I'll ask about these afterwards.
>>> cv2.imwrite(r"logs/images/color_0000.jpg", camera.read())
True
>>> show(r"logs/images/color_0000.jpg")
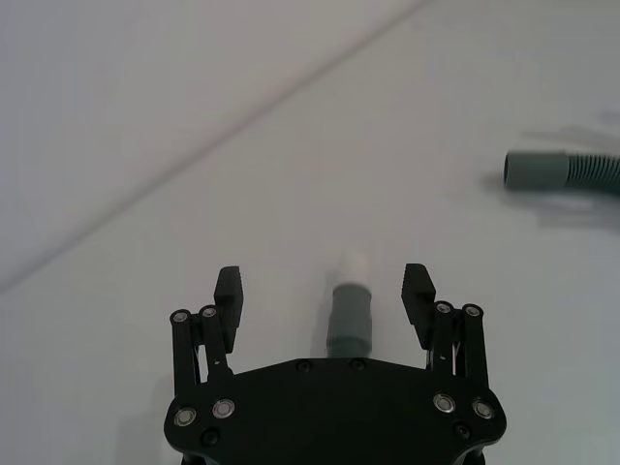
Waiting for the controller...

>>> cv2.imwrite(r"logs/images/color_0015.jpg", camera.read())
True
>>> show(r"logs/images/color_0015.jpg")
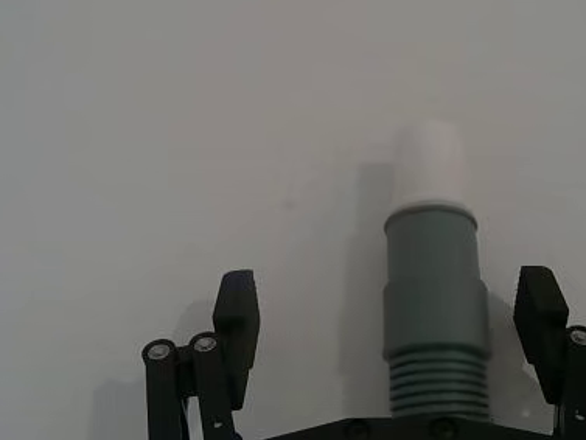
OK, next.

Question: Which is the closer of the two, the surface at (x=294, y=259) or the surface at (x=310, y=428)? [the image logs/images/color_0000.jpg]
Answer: The surface at (x=310, y=428).

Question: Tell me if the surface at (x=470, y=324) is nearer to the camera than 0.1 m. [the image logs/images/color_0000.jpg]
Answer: Nope.

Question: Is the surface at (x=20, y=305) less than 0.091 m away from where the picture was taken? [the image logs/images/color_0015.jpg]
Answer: Nope.

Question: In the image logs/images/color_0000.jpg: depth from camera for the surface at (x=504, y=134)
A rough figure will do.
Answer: 0.39 m.

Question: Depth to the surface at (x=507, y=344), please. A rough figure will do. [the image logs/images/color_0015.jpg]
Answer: 0.16 m.

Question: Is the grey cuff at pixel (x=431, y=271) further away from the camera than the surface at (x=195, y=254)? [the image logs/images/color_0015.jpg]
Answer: Nope.

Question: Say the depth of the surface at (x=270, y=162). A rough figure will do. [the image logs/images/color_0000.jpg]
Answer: 0.38 m.

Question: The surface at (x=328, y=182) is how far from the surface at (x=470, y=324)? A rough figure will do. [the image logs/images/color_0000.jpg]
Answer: 0.23 m.

